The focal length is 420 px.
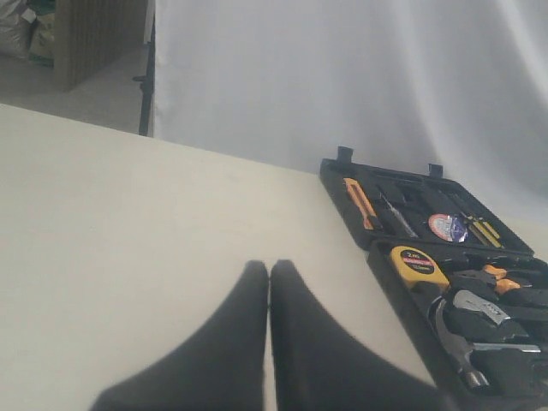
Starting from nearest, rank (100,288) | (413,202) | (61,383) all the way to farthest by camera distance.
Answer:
(61,383) → (100,288) → (413,202)

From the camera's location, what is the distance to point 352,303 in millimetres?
402

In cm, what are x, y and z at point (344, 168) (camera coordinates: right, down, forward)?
(10.9, -2.8, 63.6)

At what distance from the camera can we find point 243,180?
567 millimetres

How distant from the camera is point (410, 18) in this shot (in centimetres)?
60.9

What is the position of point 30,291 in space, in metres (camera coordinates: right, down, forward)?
(-0.184, 0.080, 0.324)

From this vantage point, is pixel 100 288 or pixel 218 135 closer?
pixel 100 288

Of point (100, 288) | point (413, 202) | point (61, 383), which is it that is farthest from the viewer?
point (413, 202)

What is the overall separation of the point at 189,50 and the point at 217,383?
0.64 metres

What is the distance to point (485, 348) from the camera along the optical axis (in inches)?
13.13

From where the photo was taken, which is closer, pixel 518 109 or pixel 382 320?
pixel 382 320

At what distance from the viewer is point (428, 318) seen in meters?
0.36

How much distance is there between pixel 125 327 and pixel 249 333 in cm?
27.4

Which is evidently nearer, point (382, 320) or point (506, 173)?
point (382, 320)

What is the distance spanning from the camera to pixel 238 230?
46.1 cm

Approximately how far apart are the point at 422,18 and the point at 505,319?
1.414ft

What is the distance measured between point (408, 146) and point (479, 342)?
400mm

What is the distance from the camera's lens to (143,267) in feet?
1.24

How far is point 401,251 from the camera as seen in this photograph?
1.445 ft

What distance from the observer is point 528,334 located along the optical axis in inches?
14.54

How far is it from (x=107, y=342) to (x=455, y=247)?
378 mm

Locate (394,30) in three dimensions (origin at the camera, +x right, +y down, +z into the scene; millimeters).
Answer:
(176, -226, 614)

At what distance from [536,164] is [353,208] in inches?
14.74
